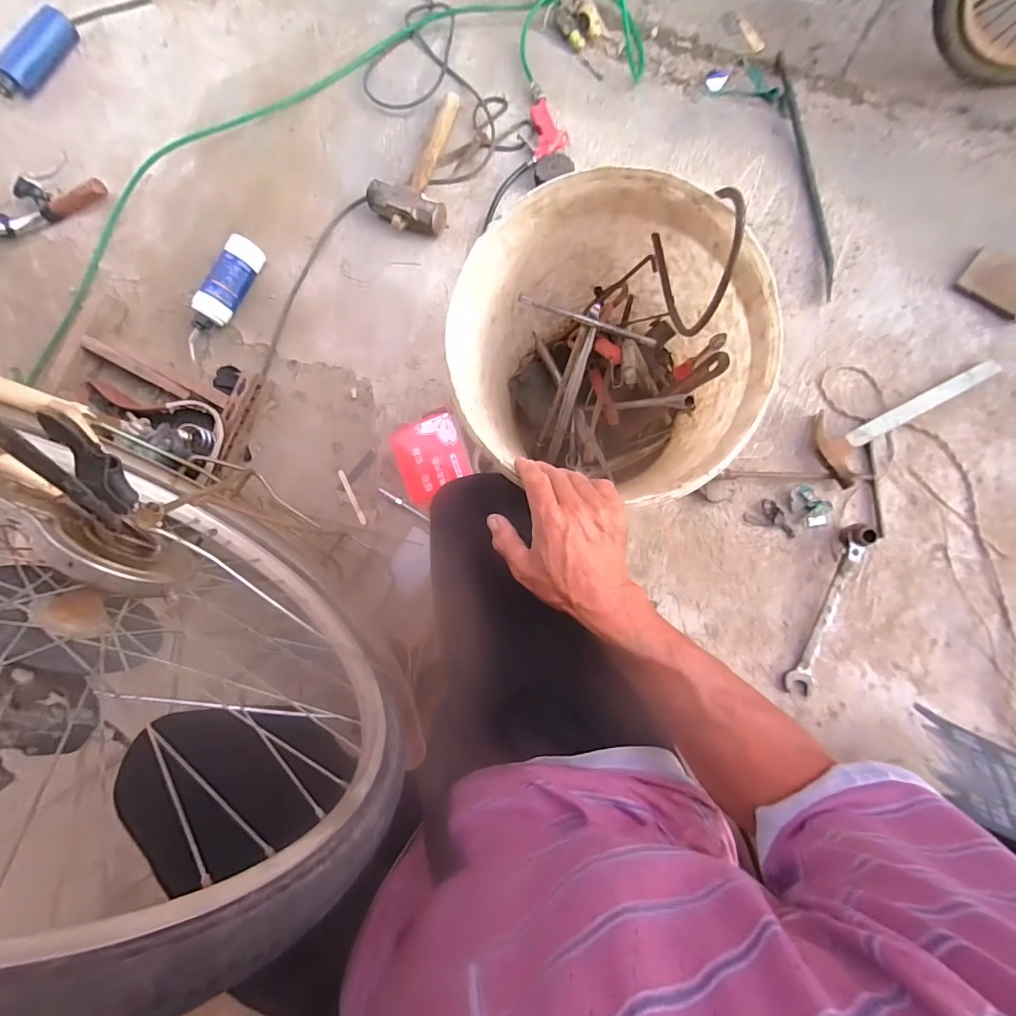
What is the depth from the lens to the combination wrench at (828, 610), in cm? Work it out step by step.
Opposite edges: (864, 524), (789, 694)
True size parallel to the image plane ~ 28.7 cm
Apparent size = sqrt((864 - 789)**2 + (694 - 524)**2) = 186 px
Focal length ~ 460 px
Depth = focal length * true size / apparent size = 460 * 28.7 / 186 = 71.0 cm
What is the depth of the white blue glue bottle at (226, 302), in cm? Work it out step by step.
Opposite edges: (257, 245), (189, 355)
True size parallel to the image plane ~ 23.9 cm
Apparent size = sqrt((257 - 189)**2 + (355 - 245)**2) = 129 px
Depth = focal length * true size / apparent size = 460 * 23.9 / 129 = 85.2 cm
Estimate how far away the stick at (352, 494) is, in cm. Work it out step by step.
Opposite edges: (338, 469), (364, 526)
True size parallel to the image plane ~ 11.2 cm
Apparent size = sqrt((364 - 338)**2 + (526 - 469)**2) = 63 px
Depth = focal length * true size / apparent size = 460 * 11.2 / 63 = 81.8 cm
